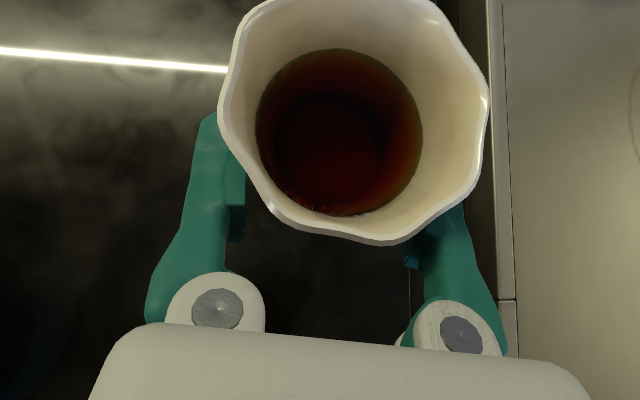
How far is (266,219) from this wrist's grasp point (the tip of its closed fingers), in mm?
85

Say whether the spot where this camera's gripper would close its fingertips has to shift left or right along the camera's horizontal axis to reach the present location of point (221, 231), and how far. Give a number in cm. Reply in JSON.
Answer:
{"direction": "left", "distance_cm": 2.7}

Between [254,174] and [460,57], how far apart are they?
63 mm

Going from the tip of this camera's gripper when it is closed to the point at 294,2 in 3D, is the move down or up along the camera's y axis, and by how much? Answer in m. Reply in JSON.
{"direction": "up", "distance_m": 0.034}

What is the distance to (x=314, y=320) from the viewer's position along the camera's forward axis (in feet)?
0.639

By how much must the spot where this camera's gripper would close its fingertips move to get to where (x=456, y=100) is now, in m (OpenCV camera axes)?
(0.035, -0.013, -0.026)

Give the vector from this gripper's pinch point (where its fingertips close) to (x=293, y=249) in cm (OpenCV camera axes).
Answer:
(-1.9, 4.4, 7.4)

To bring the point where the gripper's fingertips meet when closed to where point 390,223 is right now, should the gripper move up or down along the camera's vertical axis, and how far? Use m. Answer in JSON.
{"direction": "down", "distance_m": 0.021}

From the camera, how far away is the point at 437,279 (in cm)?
8.8

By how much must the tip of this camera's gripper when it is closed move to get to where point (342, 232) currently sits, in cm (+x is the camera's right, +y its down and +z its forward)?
(0.2, 2.3, -4.4)

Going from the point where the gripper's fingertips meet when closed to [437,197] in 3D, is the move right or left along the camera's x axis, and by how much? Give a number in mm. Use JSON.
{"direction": "right", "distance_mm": 27}

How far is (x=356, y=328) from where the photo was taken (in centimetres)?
19.9

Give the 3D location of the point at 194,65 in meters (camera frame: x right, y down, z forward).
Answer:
(-0.072, -0.078, 0.196)

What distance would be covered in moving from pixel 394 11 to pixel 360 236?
0.062m

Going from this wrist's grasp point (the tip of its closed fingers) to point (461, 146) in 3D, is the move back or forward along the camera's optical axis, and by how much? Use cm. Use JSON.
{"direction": "back", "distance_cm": 3.0}

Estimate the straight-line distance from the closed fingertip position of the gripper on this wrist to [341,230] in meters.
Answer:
0.049

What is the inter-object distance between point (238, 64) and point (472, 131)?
2.42 inches

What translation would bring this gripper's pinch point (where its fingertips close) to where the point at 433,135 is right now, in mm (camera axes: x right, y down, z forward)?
(32, -5, -17)

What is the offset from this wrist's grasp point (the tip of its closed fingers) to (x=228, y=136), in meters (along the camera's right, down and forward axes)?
(-0.024, 0.001, -0.046)

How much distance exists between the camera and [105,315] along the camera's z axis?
177 millimetres
